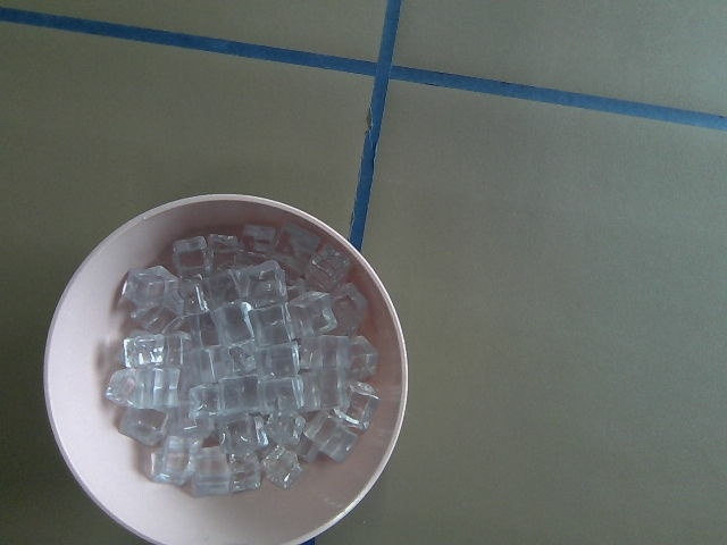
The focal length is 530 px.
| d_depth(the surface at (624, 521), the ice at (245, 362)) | 5.6 cm. |
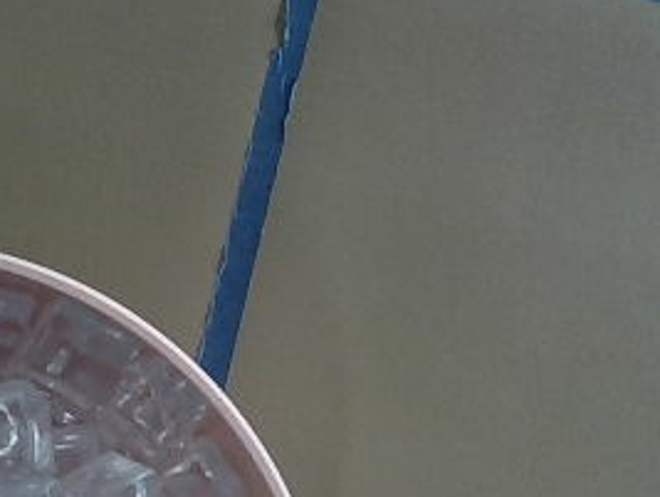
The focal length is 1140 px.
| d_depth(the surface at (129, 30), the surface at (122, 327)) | 6.8 cm. |
